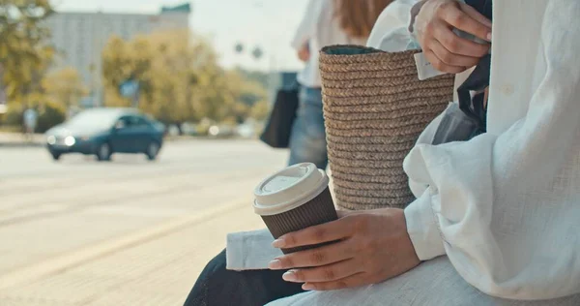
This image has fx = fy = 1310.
object length the white plastic lid: 0.1 metres.
the disposable coffee cup grip opening: 0.1 metres.
the white plastic lid camera range: 1.6 metres.
